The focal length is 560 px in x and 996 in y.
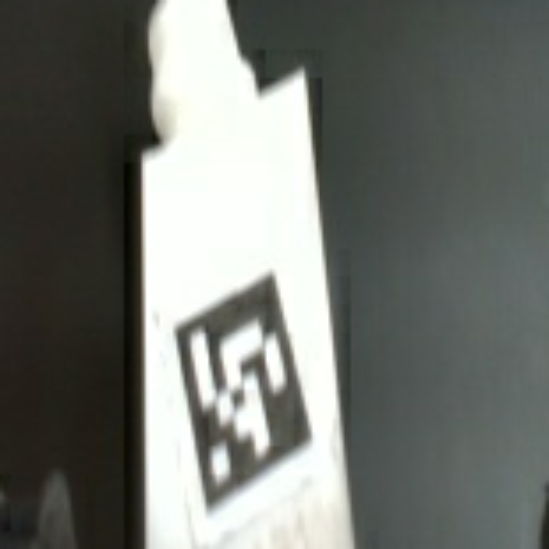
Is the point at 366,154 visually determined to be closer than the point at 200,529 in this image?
No

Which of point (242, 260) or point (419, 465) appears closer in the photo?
point (242, 260)

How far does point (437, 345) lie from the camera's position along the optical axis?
142 mm

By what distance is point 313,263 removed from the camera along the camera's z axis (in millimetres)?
105

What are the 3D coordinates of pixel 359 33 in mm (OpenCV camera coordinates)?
(25, -40, 164)

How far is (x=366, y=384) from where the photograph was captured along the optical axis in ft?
0.453

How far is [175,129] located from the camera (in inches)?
4.69

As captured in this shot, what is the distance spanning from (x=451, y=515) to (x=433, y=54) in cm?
7.6

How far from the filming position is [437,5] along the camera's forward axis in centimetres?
16.9

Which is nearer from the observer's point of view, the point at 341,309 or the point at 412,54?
the point at 341,309

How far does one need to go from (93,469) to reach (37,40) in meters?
0.071

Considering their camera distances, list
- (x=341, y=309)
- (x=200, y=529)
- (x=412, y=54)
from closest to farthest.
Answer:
(x=200, y=529) < (x=341, y=309) < (x=412, y=54)

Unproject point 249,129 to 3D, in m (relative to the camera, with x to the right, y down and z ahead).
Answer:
(-0.005, -0.016, 0.110)

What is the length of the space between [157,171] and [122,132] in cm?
4.7

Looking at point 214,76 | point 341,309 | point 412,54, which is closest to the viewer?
point 214,76

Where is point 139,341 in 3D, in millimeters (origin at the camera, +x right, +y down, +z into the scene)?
(-33, 9, 136)

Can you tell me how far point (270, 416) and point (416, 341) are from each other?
5.8cm

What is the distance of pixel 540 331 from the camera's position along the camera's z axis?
0.146 metres

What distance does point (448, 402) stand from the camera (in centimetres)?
13.9

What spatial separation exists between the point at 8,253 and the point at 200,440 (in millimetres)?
71

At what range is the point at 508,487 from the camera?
0.135m

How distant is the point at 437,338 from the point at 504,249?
0.083 ft

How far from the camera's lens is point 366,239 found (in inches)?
5.83
